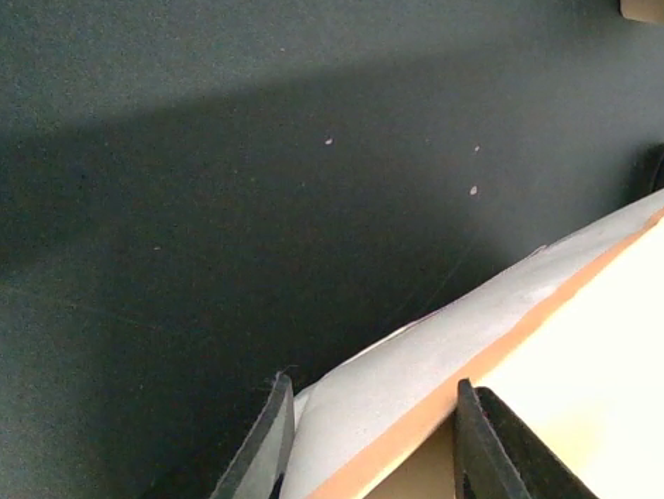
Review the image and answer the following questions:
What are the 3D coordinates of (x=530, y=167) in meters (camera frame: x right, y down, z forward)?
(0.093, -0.039, 0.252)

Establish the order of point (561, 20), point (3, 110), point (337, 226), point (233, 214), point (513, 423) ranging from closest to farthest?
point (513, 423)
point (3, 110)
point (233, 214)
point (337, 226)
point (561, 20)

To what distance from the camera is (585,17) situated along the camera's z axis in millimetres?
265

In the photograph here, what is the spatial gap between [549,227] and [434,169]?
0.097 metres

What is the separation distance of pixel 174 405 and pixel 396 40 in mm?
134

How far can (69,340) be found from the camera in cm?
13.4

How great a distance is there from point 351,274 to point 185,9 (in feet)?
0.315

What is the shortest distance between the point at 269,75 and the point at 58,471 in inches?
4.49

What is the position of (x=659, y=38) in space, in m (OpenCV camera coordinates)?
(0.206, -0.133, 0.327)

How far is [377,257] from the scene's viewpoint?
0.196 m

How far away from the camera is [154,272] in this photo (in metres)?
0.145

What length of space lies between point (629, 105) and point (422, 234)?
0.194m

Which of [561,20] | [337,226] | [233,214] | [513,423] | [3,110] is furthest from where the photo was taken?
[561,20]

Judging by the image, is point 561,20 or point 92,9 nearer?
point 92,9

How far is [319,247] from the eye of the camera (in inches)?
7.02

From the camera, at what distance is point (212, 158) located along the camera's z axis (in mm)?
149

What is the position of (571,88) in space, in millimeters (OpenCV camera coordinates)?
(120, -81, 266)

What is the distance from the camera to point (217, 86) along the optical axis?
14.7 cm

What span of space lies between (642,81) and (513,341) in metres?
0.289

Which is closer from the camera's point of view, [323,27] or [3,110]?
[3,110]

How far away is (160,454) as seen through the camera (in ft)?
0.505

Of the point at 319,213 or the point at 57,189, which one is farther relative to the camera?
the point at 319,213

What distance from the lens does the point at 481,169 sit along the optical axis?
228mm
